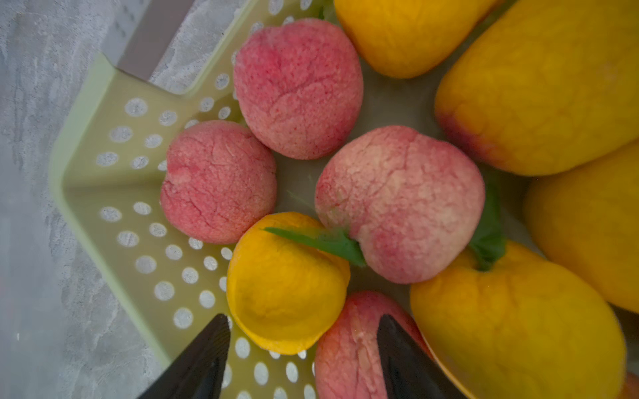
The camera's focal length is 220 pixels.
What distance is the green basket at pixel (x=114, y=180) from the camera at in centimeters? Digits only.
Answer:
11.5
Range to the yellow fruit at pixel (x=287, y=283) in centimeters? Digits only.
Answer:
9.8
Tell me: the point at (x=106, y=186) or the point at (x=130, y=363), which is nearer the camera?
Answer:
point at (x=106, y=186)
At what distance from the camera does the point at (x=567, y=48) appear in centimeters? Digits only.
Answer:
6.6
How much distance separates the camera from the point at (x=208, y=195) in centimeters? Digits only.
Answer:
11.2
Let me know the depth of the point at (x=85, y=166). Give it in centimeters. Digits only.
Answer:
10.2
